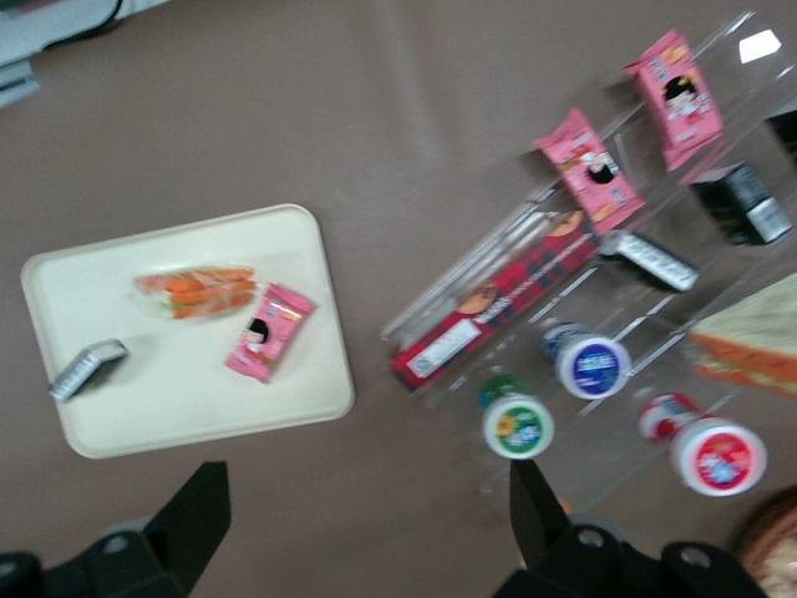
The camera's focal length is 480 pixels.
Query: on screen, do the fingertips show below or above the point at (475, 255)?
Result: The fingertips appear below the point at (475, 255) in the image.
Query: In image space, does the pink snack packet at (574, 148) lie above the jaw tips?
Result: Yes.
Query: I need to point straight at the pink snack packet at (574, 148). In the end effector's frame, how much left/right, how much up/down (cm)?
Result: The gripper should go 18.0 cm to the right and 16.2 cm up.
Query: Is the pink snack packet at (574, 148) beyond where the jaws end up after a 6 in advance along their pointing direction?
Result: Yes
